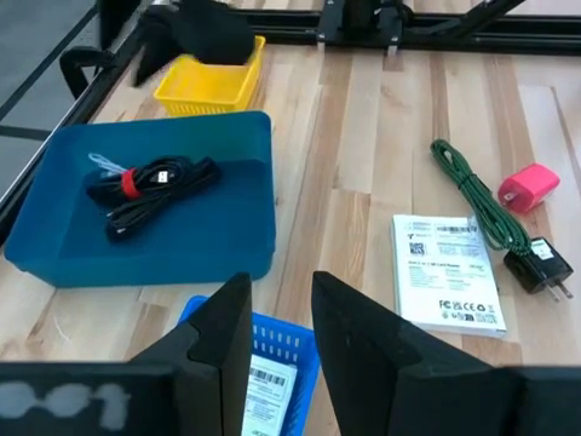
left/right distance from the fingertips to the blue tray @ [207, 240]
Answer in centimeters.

Estimate: 5.7 centimeters to the left.

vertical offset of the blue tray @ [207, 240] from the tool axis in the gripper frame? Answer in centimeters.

The up/down offset of the blue tray @ [207, 240] from the tool axis, in gripper coordinates, is 10.9 centimeters down.

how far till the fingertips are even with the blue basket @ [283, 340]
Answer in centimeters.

16.4 centimeters more.

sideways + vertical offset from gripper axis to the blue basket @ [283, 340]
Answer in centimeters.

You'd move 1.6 centimeters to the right and 14.0 centimeters down.

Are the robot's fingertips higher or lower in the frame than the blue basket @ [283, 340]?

In the frame, the robot's fingertips appear higher than the blue basket @ [283, 340].

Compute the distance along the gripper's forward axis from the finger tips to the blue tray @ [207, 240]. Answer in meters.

0.299 meters along the approach axis.

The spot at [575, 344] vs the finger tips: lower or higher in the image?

The spot at [575, 344] is lower in the image.

